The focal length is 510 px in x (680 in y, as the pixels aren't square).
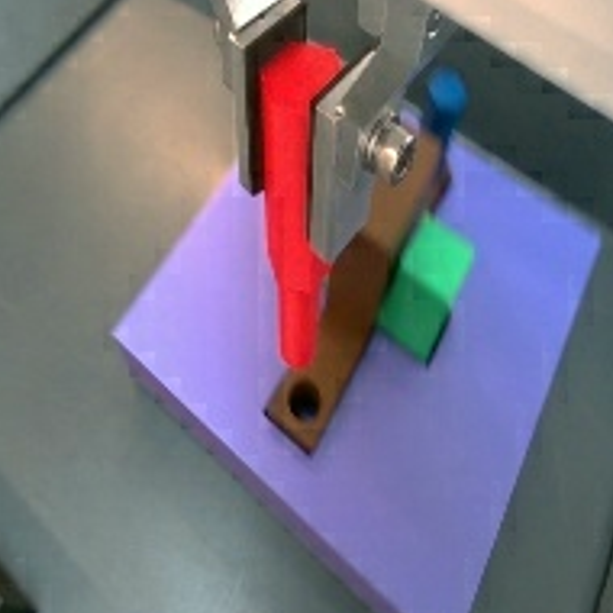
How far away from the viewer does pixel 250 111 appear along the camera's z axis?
13.1 cm

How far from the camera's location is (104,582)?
0.989ft

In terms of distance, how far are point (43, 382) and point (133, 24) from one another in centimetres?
28.4

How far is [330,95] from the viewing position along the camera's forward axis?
11.3cm

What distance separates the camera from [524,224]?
34.9 centimetres

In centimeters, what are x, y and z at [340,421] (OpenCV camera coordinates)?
(1.9, 4.9, 29.2)

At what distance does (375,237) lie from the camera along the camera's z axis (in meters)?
0.242

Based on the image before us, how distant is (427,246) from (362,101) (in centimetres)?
17.0

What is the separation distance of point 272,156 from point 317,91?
0.020 meters

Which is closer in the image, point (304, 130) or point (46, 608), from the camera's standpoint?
point (304, 130)

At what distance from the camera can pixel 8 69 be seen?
43.3 centimetres

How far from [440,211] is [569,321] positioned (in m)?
0.095

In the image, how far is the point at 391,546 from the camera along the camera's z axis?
0.880ft

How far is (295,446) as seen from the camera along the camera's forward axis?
0.285 meters

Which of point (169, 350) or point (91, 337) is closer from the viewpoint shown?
point (169, 350)

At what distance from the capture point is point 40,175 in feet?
1.341

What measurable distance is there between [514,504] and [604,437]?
0.077m

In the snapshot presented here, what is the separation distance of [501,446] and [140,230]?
0.284 metres

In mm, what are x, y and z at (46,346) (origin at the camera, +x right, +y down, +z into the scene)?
(-189, 22, 354)

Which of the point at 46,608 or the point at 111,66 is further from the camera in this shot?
the point at 111,66

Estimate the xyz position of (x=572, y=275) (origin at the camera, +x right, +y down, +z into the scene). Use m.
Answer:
(0.172, -0.015, 0.336)

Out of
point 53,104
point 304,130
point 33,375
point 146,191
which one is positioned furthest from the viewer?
point 53,104

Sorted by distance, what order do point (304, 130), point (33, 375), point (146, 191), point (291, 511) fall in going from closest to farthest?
point (304, 130), point (291, 511), point (33, 375), point (146, 191)
